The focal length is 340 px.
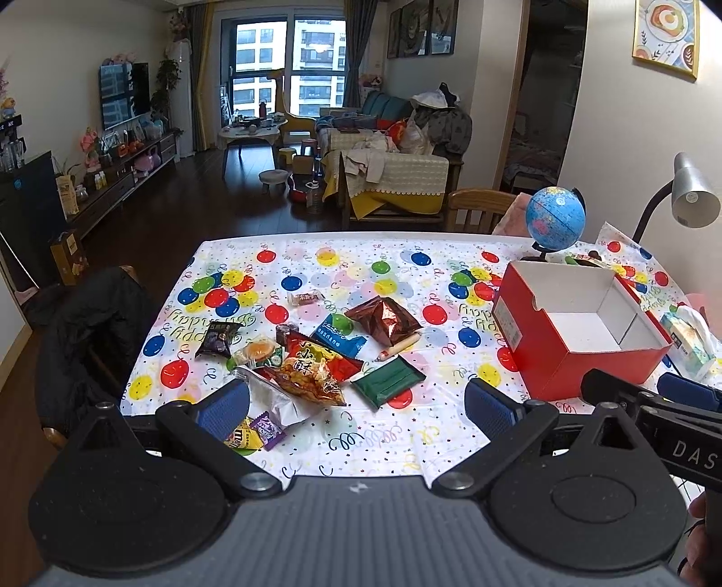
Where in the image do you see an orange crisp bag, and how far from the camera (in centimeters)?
[312,375], 36.7 centimeters

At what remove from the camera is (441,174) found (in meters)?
2.066

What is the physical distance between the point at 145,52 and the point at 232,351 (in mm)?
4379

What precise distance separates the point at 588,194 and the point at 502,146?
1.225 meters

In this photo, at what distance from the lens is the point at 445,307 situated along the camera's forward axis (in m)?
0.577

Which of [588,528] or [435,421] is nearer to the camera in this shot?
[588,528]

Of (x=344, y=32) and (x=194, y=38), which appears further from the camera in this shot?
(x=344, y=32)

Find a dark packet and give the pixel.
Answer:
[217, 340]

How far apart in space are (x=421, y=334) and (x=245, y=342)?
0.268 metres

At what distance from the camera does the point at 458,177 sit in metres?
2.166

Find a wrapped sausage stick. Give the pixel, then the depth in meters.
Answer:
[400, 349], 0.487 meters

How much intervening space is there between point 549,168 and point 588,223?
2.636 meters

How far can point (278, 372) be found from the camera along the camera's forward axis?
369mm

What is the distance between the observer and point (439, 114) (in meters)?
1.981

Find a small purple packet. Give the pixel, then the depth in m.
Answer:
(267,429), 0.360 m

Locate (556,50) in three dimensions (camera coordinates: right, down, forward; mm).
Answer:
(2543, -3210, 2861)

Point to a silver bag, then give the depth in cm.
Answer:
(275,397), 37.1 cm

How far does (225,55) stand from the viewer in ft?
11.671

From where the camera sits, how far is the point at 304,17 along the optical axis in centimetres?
339.6

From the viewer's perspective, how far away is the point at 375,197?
7.192ft

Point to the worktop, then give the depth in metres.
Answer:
(361, 433), 0.379 metres

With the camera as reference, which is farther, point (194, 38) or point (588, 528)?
point (194, 38)

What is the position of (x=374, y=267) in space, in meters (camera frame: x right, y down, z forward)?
(0.032, -0.066, 0.662)
